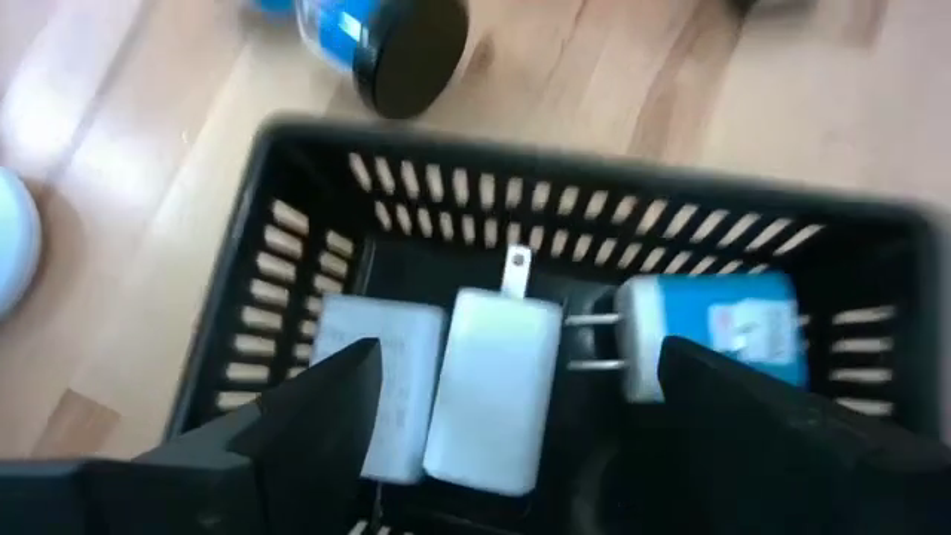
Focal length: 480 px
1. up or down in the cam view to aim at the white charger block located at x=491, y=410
down
